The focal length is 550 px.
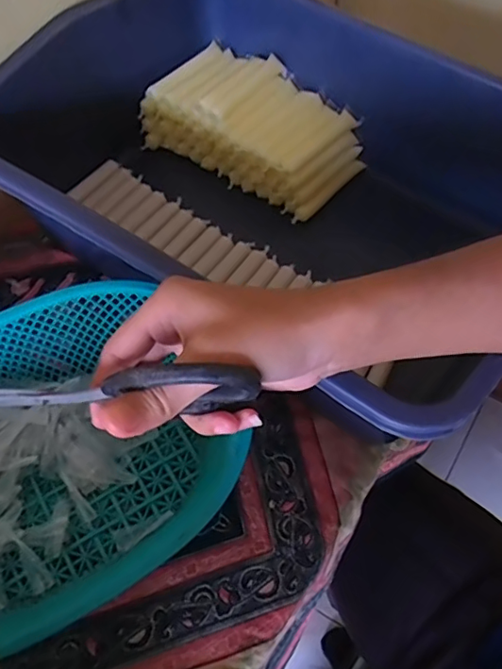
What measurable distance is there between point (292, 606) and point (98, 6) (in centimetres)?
59.1

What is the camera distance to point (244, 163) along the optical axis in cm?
61.2

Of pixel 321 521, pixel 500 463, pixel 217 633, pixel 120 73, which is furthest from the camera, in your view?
pixel 500 463

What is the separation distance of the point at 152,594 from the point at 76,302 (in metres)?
0.237

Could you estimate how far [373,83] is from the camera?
0.589 meters

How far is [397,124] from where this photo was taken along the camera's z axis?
0.602m

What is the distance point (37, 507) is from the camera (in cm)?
45.2

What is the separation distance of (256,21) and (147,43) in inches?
4.77

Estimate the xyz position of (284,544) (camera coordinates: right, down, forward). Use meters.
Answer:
(0.027, 0.168, 0.427)

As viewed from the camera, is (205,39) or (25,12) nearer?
(25,12)

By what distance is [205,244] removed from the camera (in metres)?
0.601

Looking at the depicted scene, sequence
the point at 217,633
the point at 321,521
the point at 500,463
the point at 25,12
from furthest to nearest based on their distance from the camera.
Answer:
1. the point at 500,463
2. the point at 25,12
3. the point at 321,521
4. the point at 217,633

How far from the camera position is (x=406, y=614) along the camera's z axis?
1.685 ft

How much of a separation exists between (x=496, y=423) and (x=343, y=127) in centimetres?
82.8

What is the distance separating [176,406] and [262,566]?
234 mm

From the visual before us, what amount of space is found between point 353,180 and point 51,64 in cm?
34.0

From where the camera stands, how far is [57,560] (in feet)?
1.396

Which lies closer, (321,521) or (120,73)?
(321,521)

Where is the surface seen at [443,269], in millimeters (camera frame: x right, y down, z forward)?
(103, -34, 288)

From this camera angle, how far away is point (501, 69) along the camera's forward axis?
107.4 cm

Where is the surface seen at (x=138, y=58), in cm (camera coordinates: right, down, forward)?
(-12.0, -29.9, 63.2)

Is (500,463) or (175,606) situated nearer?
(175,606)

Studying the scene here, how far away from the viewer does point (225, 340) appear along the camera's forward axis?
24.5 cm
